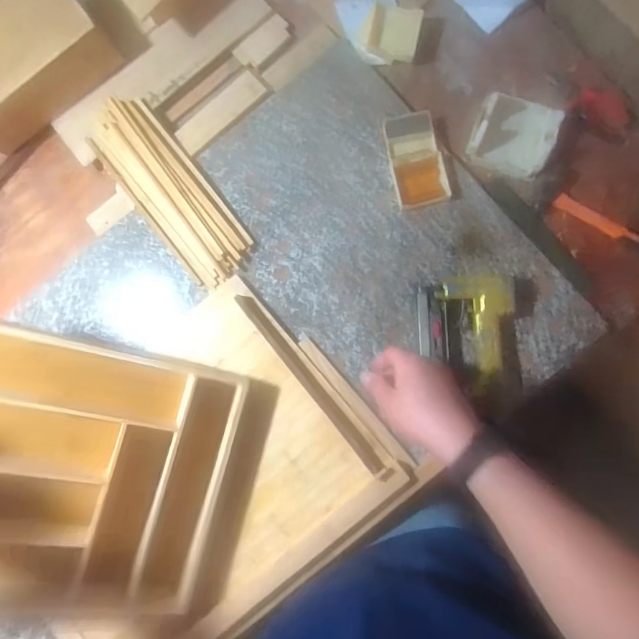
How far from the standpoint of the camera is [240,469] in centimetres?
58.0

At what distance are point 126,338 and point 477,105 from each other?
2.155 feet

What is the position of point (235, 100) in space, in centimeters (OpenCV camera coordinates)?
(-13.4, -34.8, 65.4)

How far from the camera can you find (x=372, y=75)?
64.0 cm

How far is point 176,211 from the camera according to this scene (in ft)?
2.07

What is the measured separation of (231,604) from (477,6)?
0.97 metres

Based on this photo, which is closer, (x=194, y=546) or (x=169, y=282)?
(x=194, y=546)

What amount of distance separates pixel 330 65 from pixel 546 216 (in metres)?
0.41

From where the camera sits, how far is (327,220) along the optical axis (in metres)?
0.63

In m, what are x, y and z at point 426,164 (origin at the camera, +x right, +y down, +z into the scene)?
(0.161, -0.235, 0.620)

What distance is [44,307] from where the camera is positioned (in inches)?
25.55

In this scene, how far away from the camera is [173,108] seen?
0.66m

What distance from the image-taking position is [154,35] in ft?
2.16

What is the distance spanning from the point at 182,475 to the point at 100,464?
11.3 centimetres

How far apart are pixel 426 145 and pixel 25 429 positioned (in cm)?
67.2

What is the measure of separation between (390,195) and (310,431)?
0.37 metres

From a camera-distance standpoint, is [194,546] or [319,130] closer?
[194,546]

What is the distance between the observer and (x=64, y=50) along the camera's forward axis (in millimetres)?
584

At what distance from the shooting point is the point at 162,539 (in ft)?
1.78

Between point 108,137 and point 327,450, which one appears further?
point 108,137

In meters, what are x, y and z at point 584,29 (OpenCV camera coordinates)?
(0.403, -0.441, 0.623)
